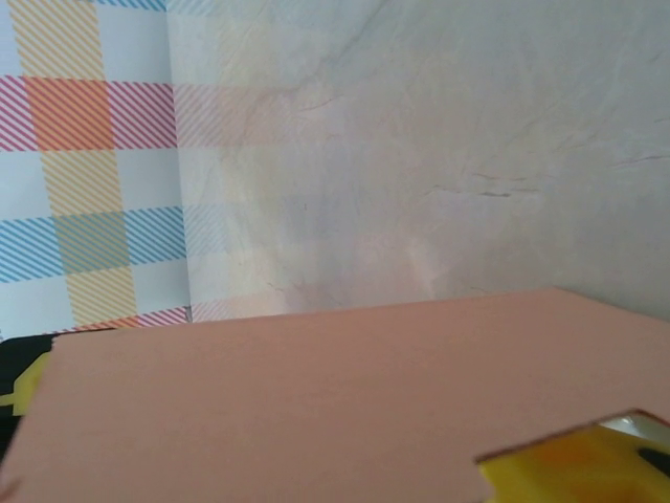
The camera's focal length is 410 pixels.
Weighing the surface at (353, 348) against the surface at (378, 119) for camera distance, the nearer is the surface at (353, 348).
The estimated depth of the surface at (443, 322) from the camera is 8.5 cm.
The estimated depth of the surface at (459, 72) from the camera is 11.3 cm.
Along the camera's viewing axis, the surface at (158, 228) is 62.1 cm out.
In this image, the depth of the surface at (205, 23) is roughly 33.6 cm.
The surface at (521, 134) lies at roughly 9.8 cm from the camera.
